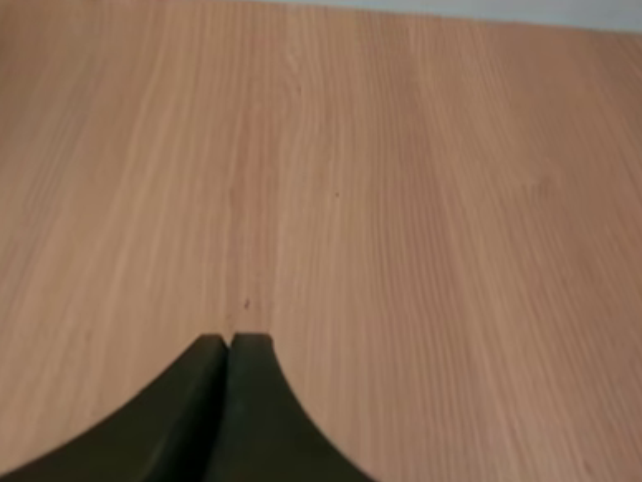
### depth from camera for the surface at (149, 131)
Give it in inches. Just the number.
13.3

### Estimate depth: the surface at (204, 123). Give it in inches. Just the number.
13.7

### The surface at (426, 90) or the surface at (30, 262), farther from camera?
surface at (426, 90)

